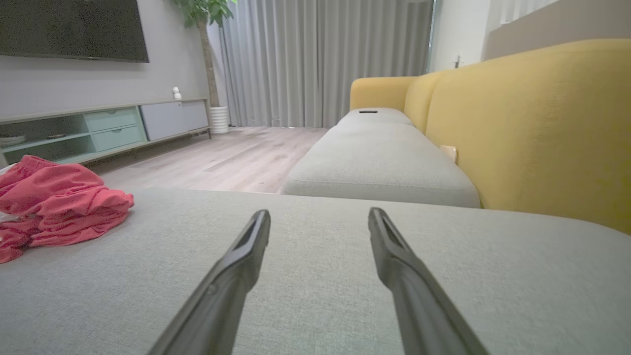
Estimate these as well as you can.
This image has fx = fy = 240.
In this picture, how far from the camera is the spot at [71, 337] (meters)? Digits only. 0.22
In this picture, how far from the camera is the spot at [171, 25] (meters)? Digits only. 2.79
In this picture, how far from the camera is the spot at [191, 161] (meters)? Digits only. 2.18
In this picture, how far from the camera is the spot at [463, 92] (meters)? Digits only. 0.93
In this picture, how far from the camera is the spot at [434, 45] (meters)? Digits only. 2.88
